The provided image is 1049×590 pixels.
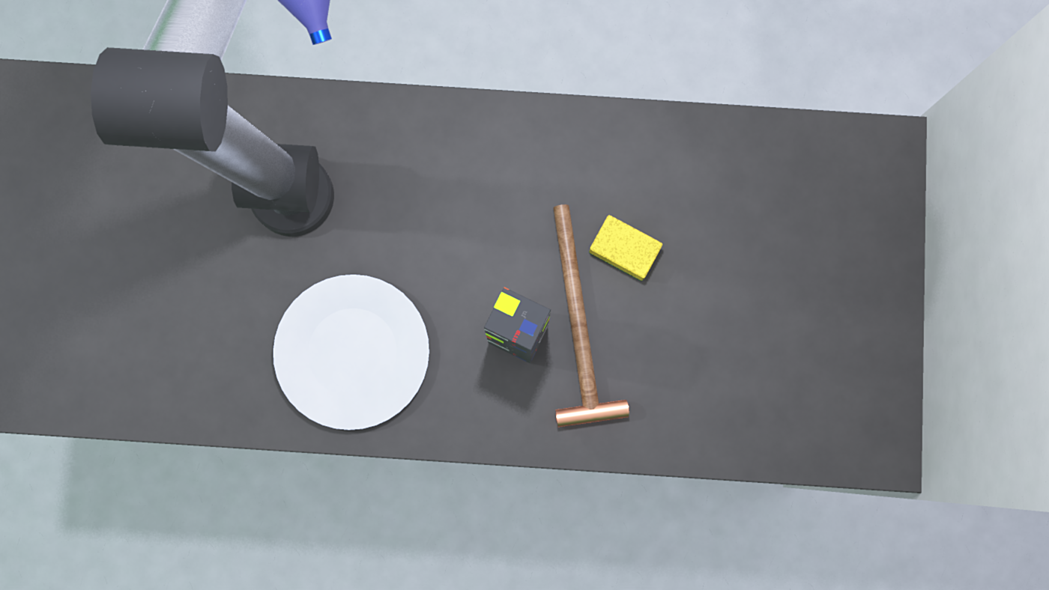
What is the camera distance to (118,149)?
182.9cm

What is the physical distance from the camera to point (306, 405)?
1755 millimetres

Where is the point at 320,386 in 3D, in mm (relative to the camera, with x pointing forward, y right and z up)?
(1770, -316, -142)

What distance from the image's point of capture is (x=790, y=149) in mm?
1831

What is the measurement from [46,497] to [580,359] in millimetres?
1563

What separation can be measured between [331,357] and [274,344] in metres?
0.089

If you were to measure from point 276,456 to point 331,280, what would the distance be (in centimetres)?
103.6

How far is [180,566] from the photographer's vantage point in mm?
2656

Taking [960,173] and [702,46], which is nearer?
[960,173]

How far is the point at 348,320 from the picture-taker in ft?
5.859

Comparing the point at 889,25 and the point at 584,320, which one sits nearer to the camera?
the point at 584,320

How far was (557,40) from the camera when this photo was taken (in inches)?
111.92

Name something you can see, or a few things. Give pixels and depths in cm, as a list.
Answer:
- plate (351, 352): 177.8 cm
- sponge (625, 248): 177.0 cm

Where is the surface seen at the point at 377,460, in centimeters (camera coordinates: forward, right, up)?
(269.2, -34.6, -38.9)

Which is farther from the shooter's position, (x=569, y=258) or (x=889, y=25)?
(x=889, y=25)

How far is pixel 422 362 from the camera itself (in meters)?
1.764

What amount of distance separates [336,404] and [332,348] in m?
0.088

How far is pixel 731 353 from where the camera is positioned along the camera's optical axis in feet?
5.849
